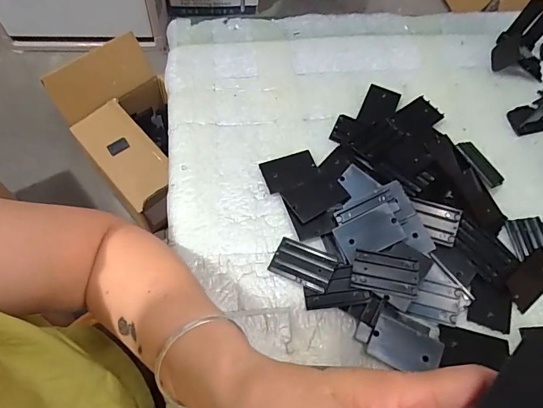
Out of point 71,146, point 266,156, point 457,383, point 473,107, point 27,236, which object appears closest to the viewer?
point 457,383

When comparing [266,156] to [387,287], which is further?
[266,156]

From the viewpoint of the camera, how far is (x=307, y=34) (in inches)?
19.84

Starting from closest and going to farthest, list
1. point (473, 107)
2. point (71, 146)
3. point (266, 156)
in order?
1. point (266, 156)
2. point (473, 107)
3. point (71, 146)

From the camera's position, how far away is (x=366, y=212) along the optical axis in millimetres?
380

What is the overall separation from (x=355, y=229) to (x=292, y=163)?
0.305 feet

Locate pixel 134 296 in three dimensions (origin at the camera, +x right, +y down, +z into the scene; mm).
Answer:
(-91, 61, 263)

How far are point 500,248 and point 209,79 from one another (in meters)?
0.342

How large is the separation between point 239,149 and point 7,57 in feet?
4.324

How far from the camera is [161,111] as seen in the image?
1.349m

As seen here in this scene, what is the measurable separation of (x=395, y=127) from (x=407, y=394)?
31.4 cm

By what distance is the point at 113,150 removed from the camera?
1.143 metres

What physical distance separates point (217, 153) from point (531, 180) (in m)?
0.329

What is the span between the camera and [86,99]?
1180 mm

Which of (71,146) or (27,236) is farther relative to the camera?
(71,146)

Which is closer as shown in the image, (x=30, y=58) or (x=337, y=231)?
(x=337, y=231)

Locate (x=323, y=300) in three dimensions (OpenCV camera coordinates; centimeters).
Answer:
(4.5, 8.4, 35.6)

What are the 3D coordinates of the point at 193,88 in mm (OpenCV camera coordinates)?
(-88, -128, 448)

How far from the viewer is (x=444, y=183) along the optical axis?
403 millimetres

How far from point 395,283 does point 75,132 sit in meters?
1.082

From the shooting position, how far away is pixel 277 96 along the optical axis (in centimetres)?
45.7

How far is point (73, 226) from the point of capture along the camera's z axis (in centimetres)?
30.1

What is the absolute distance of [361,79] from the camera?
1.552 ft
